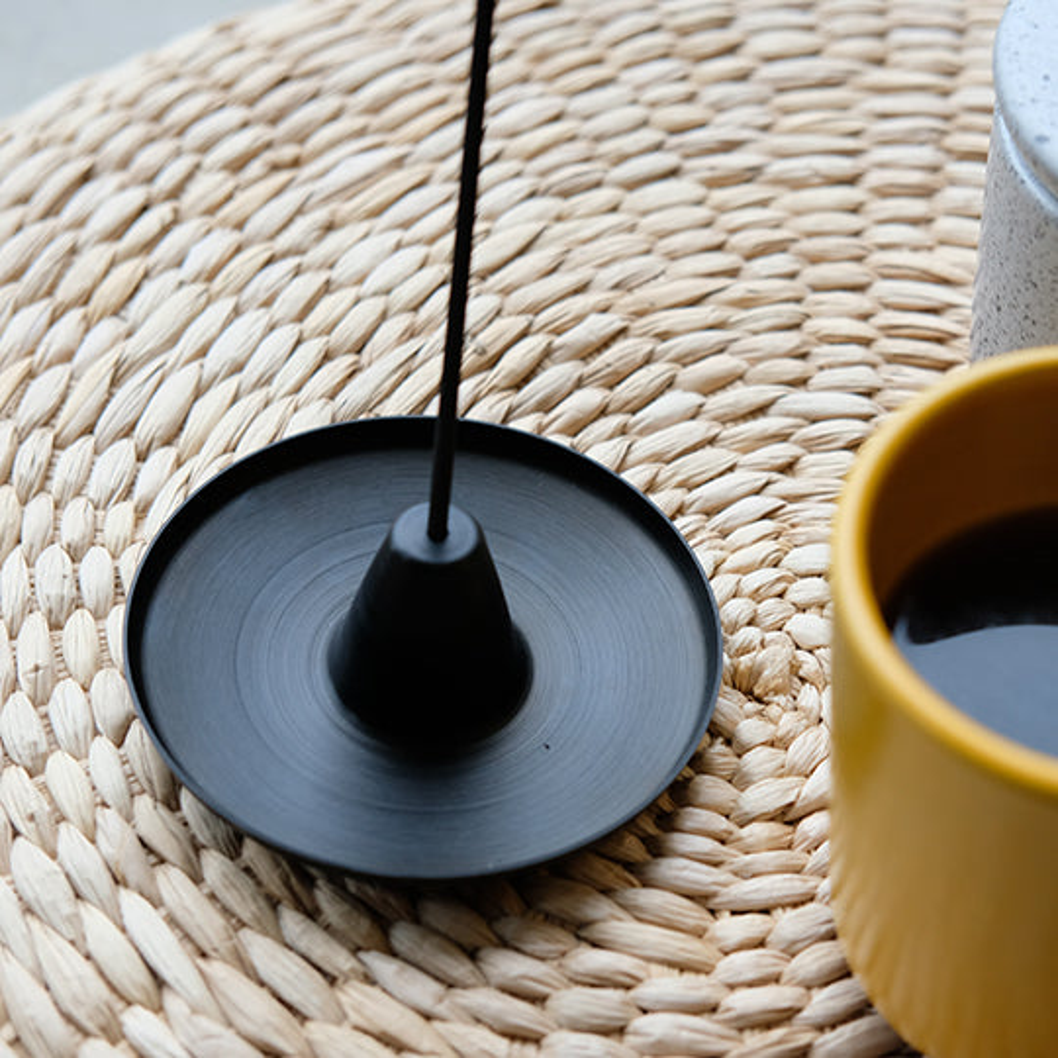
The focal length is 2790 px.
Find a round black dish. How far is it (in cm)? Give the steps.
Pixel: (296, 594)
Edges: (126, 635), (720, 665)
Size in the image = √((720 − 126)² + (665 − 635)²) = 595 px
True size ≈ 11.4 cm
Depth = focal length × true size / size in the image = 2790 × 11.4 / 595 = 53.5 cm
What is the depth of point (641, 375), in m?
0.602
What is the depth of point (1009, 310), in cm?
53.7
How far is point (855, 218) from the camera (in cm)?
63.8
